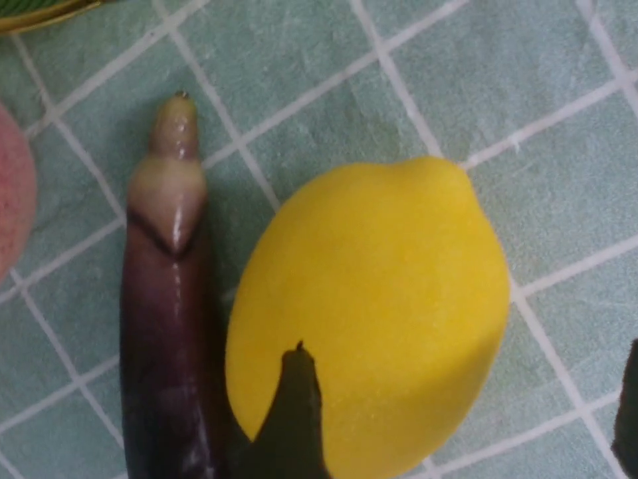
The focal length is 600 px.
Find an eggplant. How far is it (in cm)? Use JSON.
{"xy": [177, 410], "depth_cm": 17.4}
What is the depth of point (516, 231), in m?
0.17
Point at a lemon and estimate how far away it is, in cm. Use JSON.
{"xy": [374, 281], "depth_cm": 12.7}
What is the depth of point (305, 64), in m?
0.17
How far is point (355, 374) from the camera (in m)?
0.13
